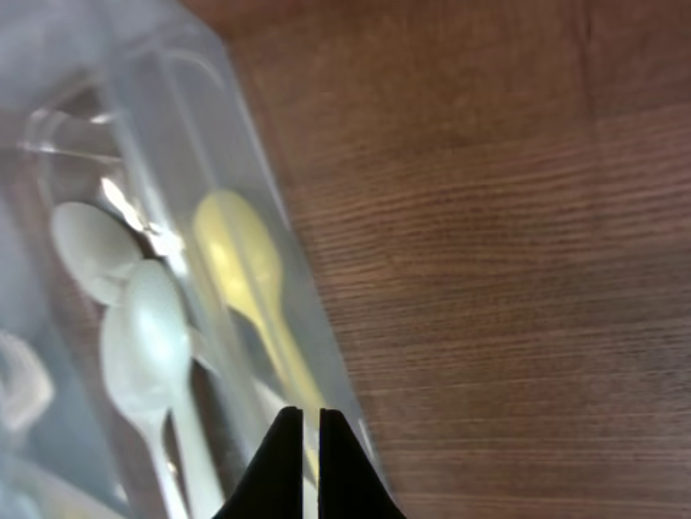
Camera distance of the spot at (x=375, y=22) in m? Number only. 0.173
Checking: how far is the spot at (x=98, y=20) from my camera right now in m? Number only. 0.188
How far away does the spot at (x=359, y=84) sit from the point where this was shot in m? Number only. 0.177
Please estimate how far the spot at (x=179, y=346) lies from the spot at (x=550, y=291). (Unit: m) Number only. 0.151
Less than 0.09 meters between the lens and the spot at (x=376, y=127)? No
